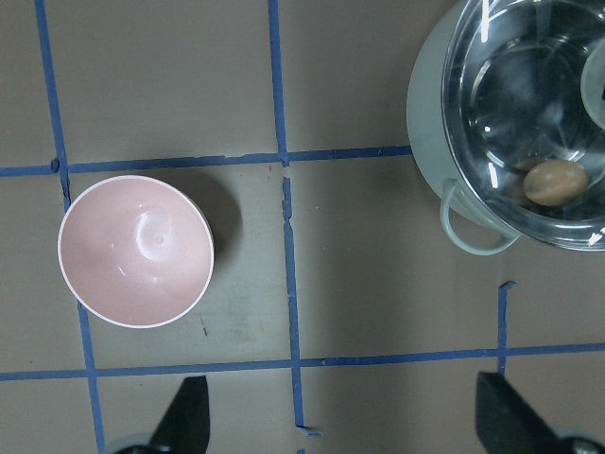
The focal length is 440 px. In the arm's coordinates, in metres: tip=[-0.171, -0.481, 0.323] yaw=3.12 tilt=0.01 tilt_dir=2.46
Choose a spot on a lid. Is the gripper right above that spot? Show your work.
Lid: pixel (524, 87)
Going straight down, the gripper lands at: (316, 245)
Error right in the image: about 0.200 m
Error up in the image: about 0.155 m
Image right, in the arm's axes = (cos(yaw), sin(yaw)) = (cos(3.12), sin(3.12)) = (-1.000, 0.022)
Image up, in the arm's axes = (-sin(yaw), cos(yaw)) = (-0.022, -1.000)
Move = error right * image right + error up * image up = 0.200 * (-1.000, 0.022) + 0.155 * (-0.022, -1.000) = (-0.203, -0.151) m
Target = tip + move = (-0.171, -0.481) + (-0.203, -0.151) = (-0.374, -0.632) m
Distance to move = sqrt((-0.203)^2 + (-0.151)^2) = 0.253 m
Lined up (within 0.02 m)? 0.253 >= 0.02, so no
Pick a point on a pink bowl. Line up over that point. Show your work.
Pink bowl: pixel (135, 246)
Going straight down, the gripper lands at: (316, 245)
Error right in the image: about -0.196 m
Error up in the image: about 0.005 m
Image right, in the arm's axes = (cos(yaw), sin(yaw)) = (cos(3.12), sin(3.12)) = (-1.000, 0.022)
Image up, in the arm's axes = (-sin(yaw), cos(yaw)) = (-0.022, -1.000)
Move = error right * image right + error up * image up = -0.196 * (-1.000, 0.022) + 0.005 * (-0.022, -1.000) = (0.196, -0.009) m
Target = tip + move = (-0.171, -0.481) + (0.196, -0.009) = (0.025, -0.490) m
Distance to move = sqrt(0.196^2 + (-0.009)^2) = 0.196 m
Lined up before the move (within 0.02 m)? 0.196 >= 0.02, so no
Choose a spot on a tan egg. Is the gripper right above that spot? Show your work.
Tan egg: pixel (555, 182)
Going straight down, the gripper lands at: (316, 245)
Error right in the image: about 0.196 m
Error up in the image: about 0.067 m
Image right, in the arm's axes = (cos(yaw), sin(yaw)) = (cos(3.12), sin(3.12)) = (-1.000, 0.022)
Image up, in the arm's axes = (-sin(yaw), cos(yaw)) = (-0.022, -1.000)
Move = error right * image right + error up * image up = 0.196 * (-1.000, 0.022) + 0.067 * (-0.022, -1.000) = (-0.197, -0.063) m
Target = tip + move = (-0.171, -0.481) + (-0.197, -0.063) = (-0.368, -0.544) m
Distance to move = sqrt((-0.197)^2 + (-0.063)^2) = 0.207 m
Lined up (within 0.02 m)? 0.207 >= 0.02, so no
